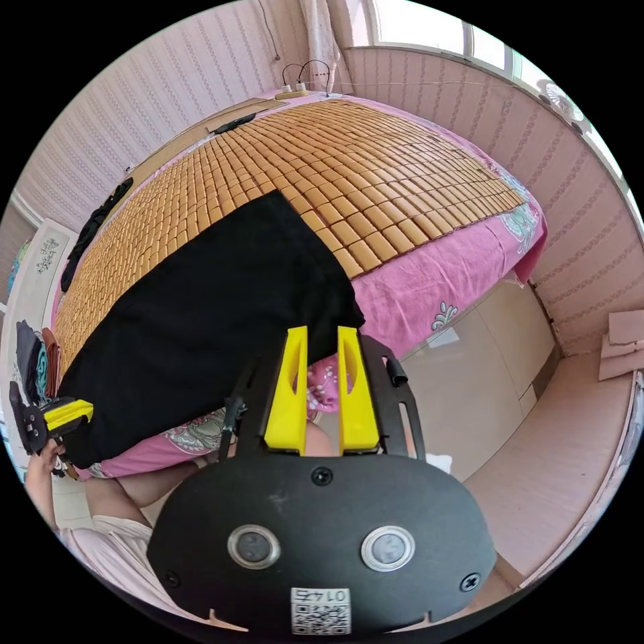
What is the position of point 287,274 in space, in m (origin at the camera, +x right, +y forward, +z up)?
(-0.038, 0.185, 0.057)

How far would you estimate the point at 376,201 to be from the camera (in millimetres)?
199

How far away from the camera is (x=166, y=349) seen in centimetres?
17.5

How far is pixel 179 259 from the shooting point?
203 mm

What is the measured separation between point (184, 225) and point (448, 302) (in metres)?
0.403

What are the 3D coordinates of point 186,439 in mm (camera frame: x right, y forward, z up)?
(-169, 170, -133)

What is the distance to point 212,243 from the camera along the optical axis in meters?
0.204

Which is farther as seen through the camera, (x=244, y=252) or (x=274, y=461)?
(x=244, y=252)

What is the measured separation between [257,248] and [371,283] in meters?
0.132

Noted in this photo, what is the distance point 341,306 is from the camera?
173mm

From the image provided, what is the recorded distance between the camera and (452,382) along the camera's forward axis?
2.067 ft

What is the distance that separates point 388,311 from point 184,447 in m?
0.292

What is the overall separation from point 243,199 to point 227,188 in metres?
0.072

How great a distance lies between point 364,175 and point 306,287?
7.93 inches

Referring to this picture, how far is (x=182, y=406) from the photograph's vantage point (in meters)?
0.164

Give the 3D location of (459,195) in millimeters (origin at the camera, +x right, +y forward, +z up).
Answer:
(205, 197, 205)

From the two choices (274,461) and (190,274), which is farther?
(190,274)

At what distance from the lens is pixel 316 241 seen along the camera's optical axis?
19.2 centimetres

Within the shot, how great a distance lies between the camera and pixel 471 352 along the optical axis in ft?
2.127

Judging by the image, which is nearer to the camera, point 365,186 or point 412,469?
point 412,469

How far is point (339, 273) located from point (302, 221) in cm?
8.8
